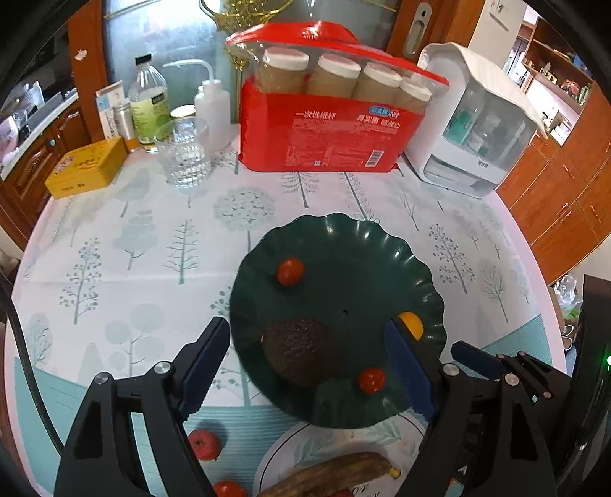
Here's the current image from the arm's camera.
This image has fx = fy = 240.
Estimate the camera's range to the spot at (458, 92). No need to be exact. -> Measured from the camera, the spot at (458, 92) is 25 centimetres away.
the spot at (281, 406) vs the spot at (454, 383), which is further away -> For the spot at (281, 406) versus the spot at (454, 383), the deeper object is the spot at (281, 406).
the camera and the spot at (459, 212) less than 20 centimetres apart? -> No
